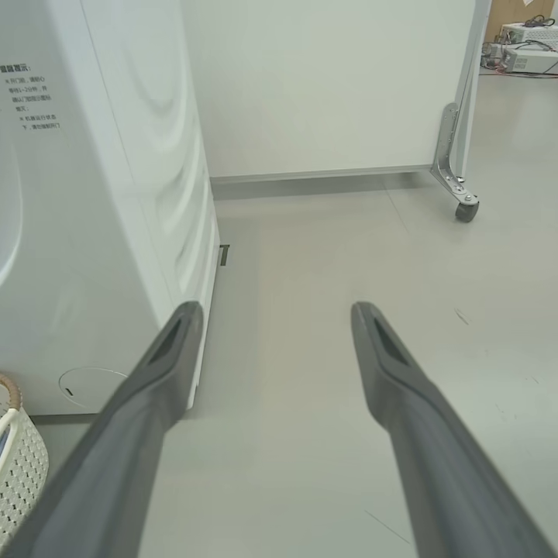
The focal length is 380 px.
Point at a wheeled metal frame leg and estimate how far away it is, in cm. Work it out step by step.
Position in the image: (442, 171)
Opposite edges: (441, 121), (462, 221)
Span in the image = √((462 − 441)² + (221 − 121)²) = 102 px
Real span ≈ 24.7 cm
Distance from the camera = focal length × real span ÷ span in the image = 380 × 24.7 ÷ 102 = 92.0 cm
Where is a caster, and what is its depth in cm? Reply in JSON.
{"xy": [466, 211], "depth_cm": 88.5}
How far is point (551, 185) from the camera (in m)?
1.020
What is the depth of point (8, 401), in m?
0.452
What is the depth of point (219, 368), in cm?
61.6
